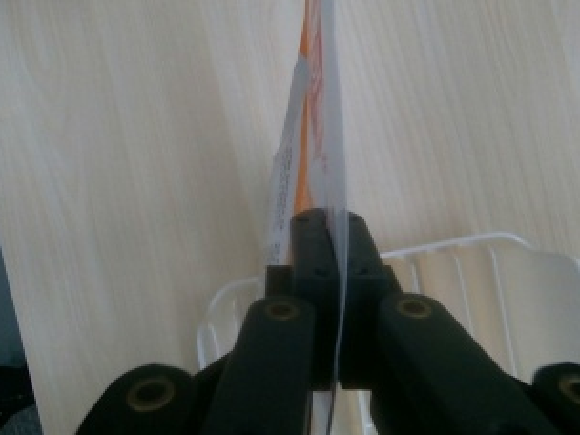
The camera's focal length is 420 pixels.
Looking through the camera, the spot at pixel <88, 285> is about 12.3 inches away.
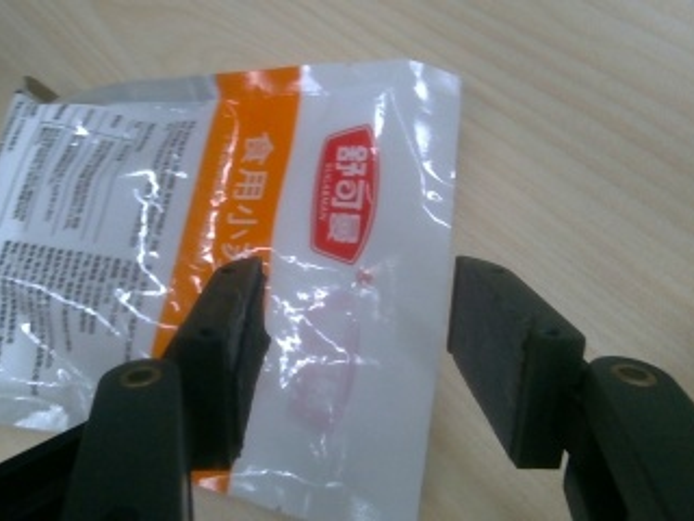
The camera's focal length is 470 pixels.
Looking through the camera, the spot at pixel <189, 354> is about 2.7 inches away.
